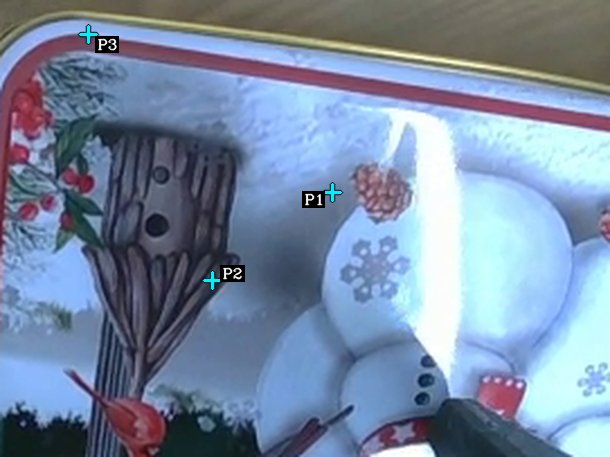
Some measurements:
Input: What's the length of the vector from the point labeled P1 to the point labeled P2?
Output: Roughly 23 mm
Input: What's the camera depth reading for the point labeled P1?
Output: Roughly 138 mm
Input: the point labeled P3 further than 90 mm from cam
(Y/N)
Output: Y
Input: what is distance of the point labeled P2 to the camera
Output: Roughly 134 mm
